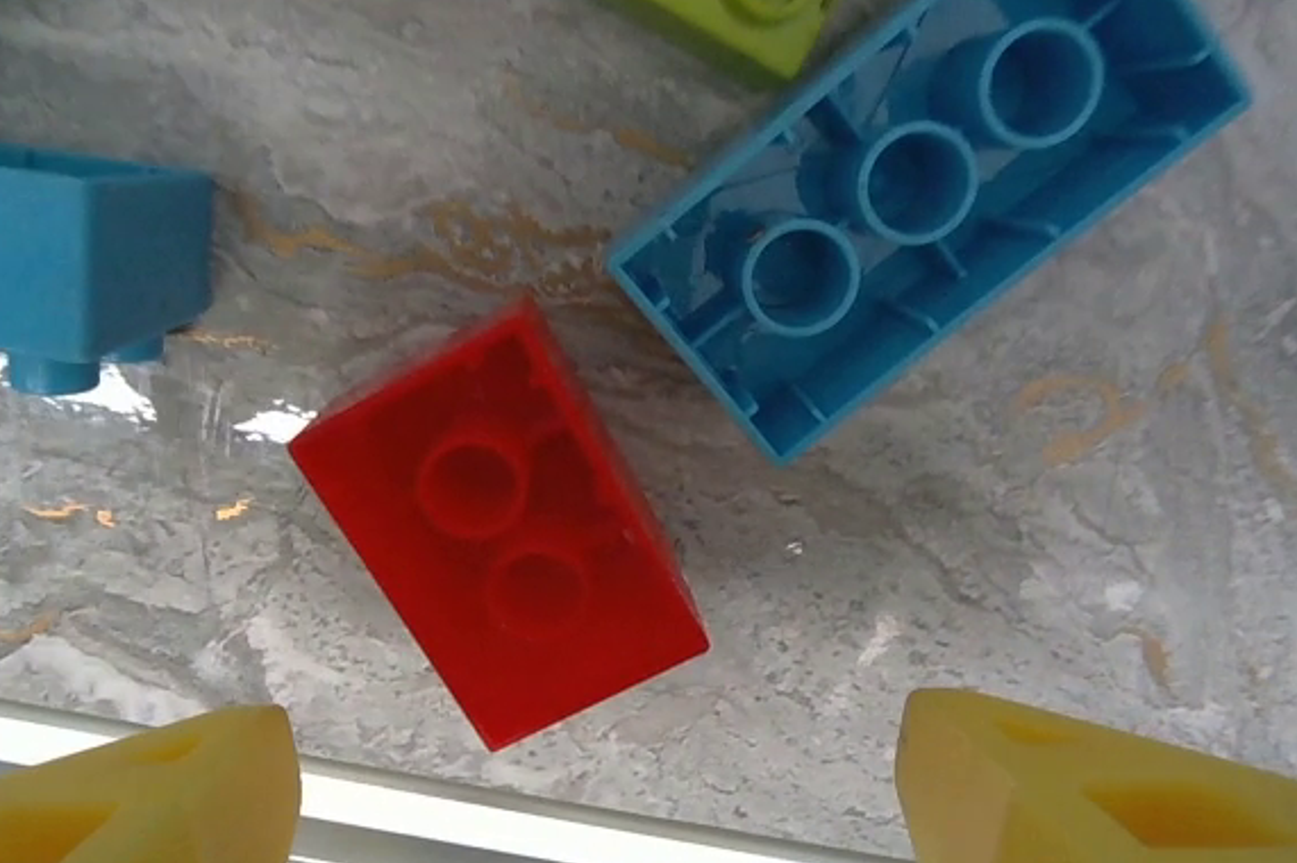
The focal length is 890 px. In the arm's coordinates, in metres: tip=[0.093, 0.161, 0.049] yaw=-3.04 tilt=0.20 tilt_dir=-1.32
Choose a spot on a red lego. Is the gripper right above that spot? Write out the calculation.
Red lego: pixel (475, 480)
Going straight down, the gripper lands at: (599, 655)
Offset right in the picture ≈ -0.015 m
Offset up in the picture ≈ 0.022 m
Picture right, in the arm's axes = (cos(yaw), sin(yaw)) = (cos(-3.04), sin(-3.04)) = (-0.995, -0.101)
Picture up, in the arm's axes = (-sin(yaw), cos(yaw)) = (0.101, -0.995)
Move = offset right × picture right + offset up × picture up = -0.015 × (-0.995, -0.101) + 0.022 × (0.101, -0.995) = (0.017, -0.020) m
New position = tip + move = (0.093, 0.161) + (0.017, -0.020) = (0.110, 0.141) m
Distance to move = √(0.017² + (-0.020)²) = 0.026 m
Lined up (within 0.02 m)? 0.026 ≥ 0.02, so no
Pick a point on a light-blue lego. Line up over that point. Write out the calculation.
Light-blue lego: pixel (1055, 71)
Going straight down, the gripper lands at: (599, 655)
Offset right in the picture ≈ 0.052 m
Offset up in the picture ≈ 0.068 m
Picture right, in the arm's axes = (cos(yaw), sin(yaw)) = (cos(-3.04), sin(-3.04)) = (-0.995, -0.101)
Picture up, in the arm's axes = (-sin(yaw), cos(yaw)) = (0.101, -0.995)
Move = offset right × picture right + offset up × picture up = 0.052 × (-0.995, -0.101) + 0.068 × (0.101, -0.995) = (-0.045, -0.073) m
New position = tip + move = (0.093, 0.161) + (-0.045, -0.073) = (0.048, 0.088) m
Distance to move = √((-0.045)² + (-0.073)²) = 0.086 m
Lined up already (within 0.02 m)? 0.086 ≥ 0.02, so no
